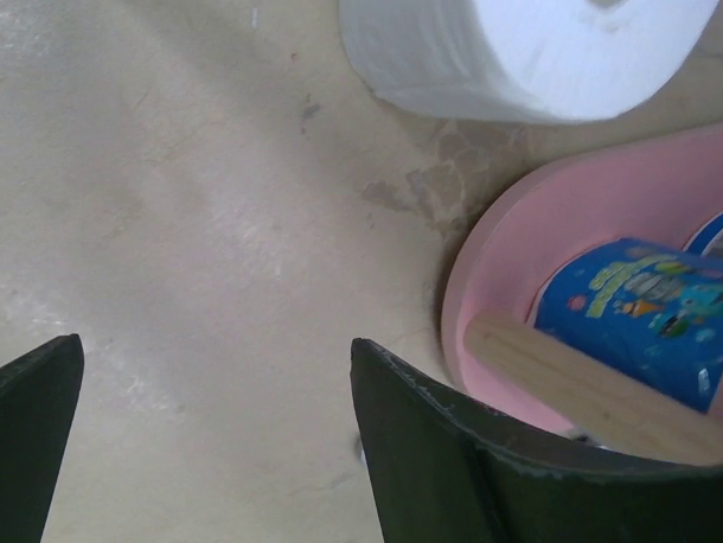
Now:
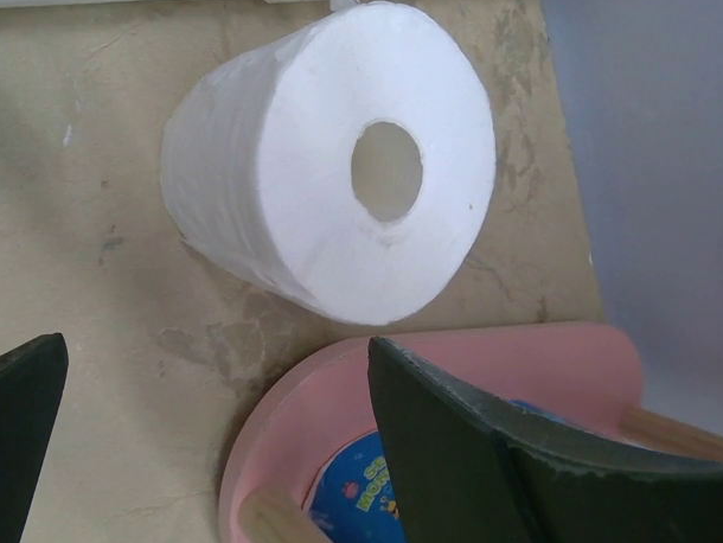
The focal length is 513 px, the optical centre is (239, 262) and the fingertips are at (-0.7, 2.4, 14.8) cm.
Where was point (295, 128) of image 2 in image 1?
out of view
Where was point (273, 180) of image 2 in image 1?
out of view
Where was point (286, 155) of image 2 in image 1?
out of view
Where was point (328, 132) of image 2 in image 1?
out of view
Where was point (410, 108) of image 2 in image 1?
out of view
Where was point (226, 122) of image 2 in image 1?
out of view
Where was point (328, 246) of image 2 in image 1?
[549, 44]
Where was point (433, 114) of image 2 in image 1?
out of view
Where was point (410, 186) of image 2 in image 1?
out of view
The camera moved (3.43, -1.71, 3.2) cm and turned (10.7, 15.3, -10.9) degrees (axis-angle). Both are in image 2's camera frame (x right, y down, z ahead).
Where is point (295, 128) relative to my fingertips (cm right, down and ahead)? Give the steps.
Same point in image 1: out of view, so can't triangulate
Depth ≈ 16.4 cm
Right of the camera = (x - centre x) * depth / focal length = (295 - 239) * 16.4 / 513 = 1.8 cm
Down from the camera = (y - centre y) * depth / focal length = (128 - 262) * 16.4 / 513 = -4.3 cm
From the fingertips = (right, down, depth) - fingertips = (1.8, -4.3, 16.4) - (-0.7, 2.4, 14.8) = (2.5, -6.7, 1.6) cm
Between the fingers? no
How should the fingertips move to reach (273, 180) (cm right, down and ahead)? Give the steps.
Same point in image 1: out of view, so can't triangulate
Depth ≈ 16.4 cm
Right of the camera = (x - centre x) * depth / focal length = (273 - 239) * 16.4 / 513 = 1.1 cm
Down from the camera = (y - centre y) * depth / focal length = (180 - 262) * 16.4 / 513 = -2.6 cm
From the fingertips = (right, down, depth) - fingertips = (1.1, -2.6, 16.4) - (-0.7, 2.4, 14.8) = (1.8, -5.0, 1.6) cm
Between the fingers? no
